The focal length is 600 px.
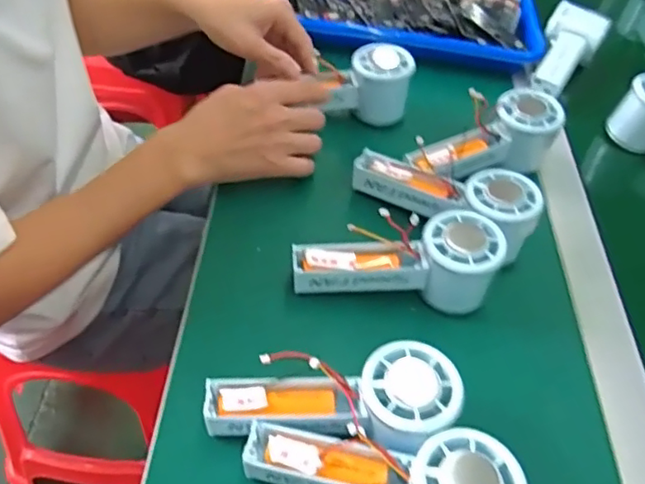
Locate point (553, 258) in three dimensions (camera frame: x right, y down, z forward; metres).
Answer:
(0.187, 0.014, 0.498)

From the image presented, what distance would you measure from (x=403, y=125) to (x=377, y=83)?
60mm

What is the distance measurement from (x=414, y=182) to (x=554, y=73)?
262 mm

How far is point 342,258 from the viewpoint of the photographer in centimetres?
44.1

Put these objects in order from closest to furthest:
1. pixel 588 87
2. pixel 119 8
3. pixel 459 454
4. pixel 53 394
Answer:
pixel 459 454 → pixel 119 8 → pixel 588 87 → pixel 53 394

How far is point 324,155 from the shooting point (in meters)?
0.60

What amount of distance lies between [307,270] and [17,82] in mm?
268

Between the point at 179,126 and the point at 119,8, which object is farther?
the point at 119,8

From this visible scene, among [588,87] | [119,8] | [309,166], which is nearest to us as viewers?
[309,166]

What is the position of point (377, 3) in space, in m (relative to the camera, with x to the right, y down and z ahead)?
(0.067, -0.290, 0.733)

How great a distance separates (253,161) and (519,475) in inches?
12.04

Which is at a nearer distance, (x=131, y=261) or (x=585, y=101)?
(x=131, y=261)

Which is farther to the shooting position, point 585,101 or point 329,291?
point 585,101

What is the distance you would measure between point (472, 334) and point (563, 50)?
15.62 inches

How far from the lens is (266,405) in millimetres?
359

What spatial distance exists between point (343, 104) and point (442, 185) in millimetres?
147

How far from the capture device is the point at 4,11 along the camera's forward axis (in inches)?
16.78

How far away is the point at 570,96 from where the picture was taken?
1.01 metres

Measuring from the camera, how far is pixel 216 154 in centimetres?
48.8

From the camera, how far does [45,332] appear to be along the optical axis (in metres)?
0.62

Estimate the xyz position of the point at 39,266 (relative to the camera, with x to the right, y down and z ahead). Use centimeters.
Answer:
(-21.5, 1.8, 43.9)

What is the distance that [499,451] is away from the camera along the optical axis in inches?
13.02

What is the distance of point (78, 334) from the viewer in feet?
2.08
